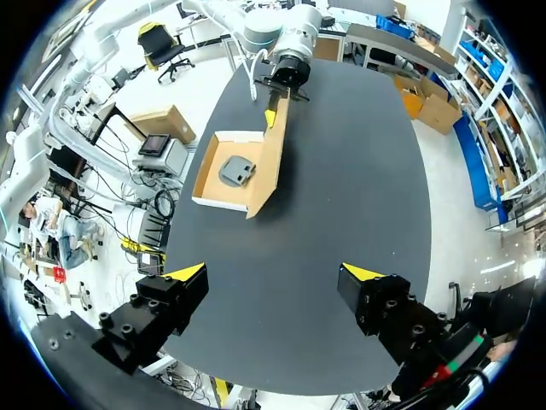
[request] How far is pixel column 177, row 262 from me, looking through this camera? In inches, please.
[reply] Approximately 15.5 inches.
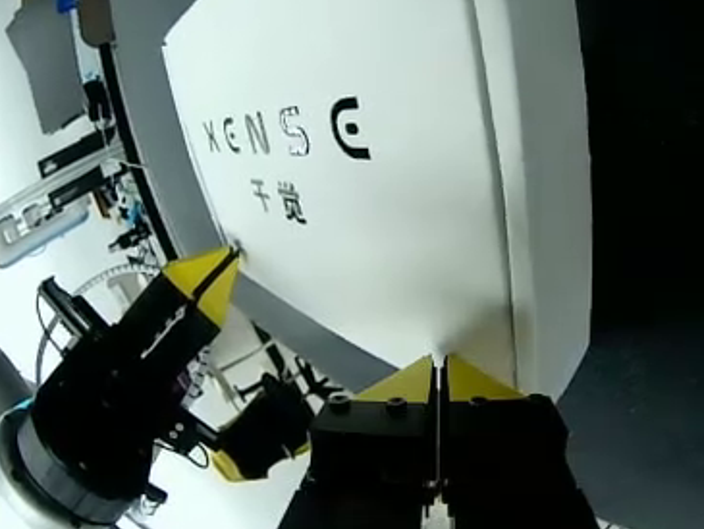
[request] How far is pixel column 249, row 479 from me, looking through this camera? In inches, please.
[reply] Approximately 104.6 inches.
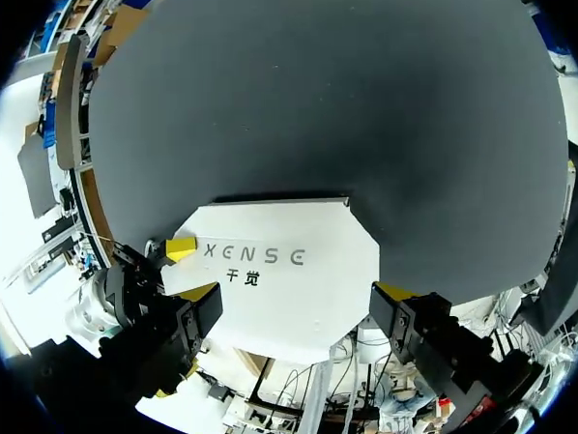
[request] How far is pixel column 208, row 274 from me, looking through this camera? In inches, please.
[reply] Approximately 7.7 inches.
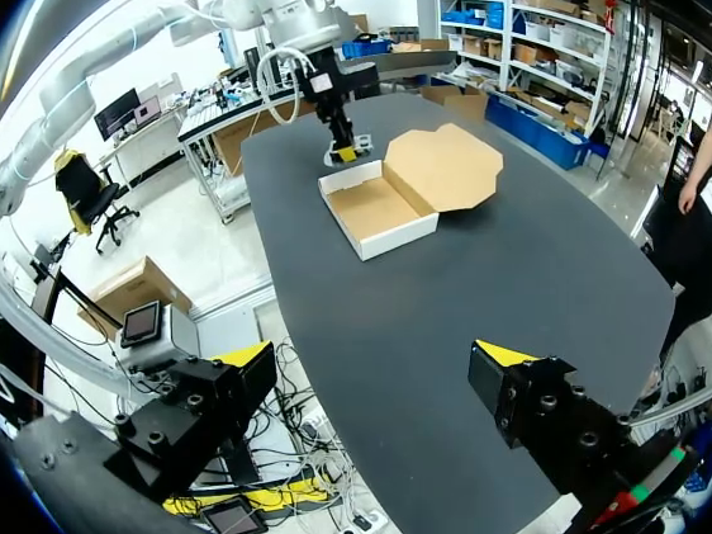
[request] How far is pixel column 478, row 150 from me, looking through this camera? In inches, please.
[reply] Approximately 17.4 inches.
